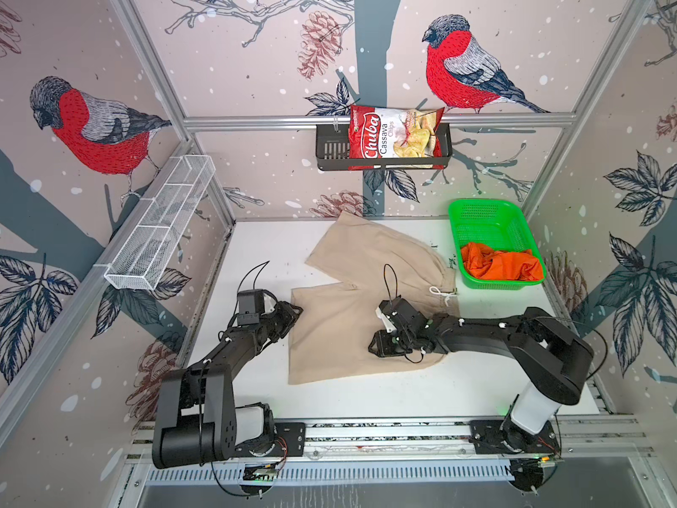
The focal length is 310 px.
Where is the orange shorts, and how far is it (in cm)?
(480, 260), 96.9 cm
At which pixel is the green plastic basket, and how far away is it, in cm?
(498, 225), 119.4 cm
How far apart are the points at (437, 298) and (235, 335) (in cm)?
61.2
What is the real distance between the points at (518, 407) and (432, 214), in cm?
79.7
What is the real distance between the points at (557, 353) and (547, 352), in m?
0.017
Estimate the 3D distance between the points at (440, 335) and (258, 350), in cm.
38.7
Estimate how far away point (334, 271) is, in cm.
105.8
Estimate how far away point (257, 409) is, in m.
0.639
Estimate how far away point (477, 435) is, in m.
0.745
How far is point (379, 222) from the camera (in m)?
1.246
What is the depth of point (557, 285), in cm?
106.9
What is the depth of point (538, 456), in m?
0.725
